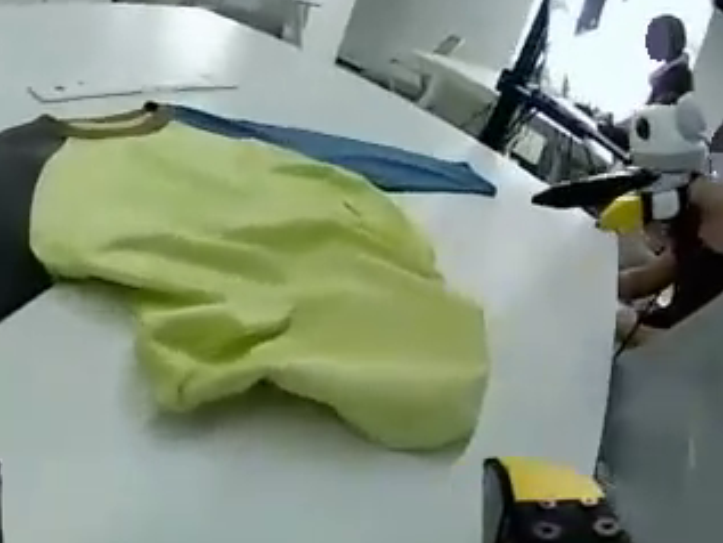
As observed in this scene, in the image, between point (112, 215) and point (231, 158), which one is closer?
point (112, 215)

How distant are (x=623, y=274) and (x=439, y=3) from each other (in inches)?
165.44

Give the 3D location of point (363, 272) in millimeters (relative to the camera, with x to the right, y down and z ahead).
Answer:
(2, 1, 304)

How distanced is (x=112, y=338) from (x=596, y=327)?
1.467 feet

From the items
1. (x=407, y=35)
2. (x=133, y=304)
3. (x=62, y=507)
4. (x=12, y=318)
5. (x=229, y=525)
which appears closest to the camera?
(x=62, y=507)

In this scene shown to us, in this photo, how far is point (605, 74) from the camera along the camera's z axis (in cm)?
349.4

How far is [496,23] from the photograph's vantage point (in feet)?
14.14

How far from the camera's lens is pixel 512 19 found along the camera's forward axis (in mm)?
4236

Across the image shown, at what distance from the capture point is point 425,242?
14.75 inches

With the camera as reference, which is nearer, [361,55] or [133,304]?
[133,304]

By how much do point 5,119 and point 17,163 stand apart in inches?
4.00

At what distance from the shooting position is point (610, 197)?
44.9 centimetres

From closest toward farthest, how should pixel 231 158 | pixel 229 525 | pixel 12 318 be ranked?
1. pixel 229 525
2. pixel 12 318
3. pixel 231 158

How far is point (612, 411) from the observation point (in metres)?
0.36

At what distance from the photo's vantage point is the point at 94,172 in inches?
12.04

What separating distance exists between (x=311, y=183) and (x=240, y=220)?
0.12 meters

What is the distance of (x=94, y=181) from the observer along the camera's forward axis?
297 mm

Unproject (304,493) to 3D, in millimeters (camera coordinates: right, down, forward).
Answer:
(-21, 97, 193)

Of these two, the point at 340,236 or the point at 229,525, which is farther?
the point at 340,236

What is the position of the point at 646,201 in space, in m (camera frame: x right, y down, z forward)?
(0.255, -0.056, 0.365)

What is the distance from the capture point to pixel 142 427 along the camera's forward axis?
7.20 inches

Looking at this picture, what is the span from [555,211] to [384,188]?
0.39 metres

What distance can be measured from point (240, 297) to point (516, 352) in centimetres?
21.9
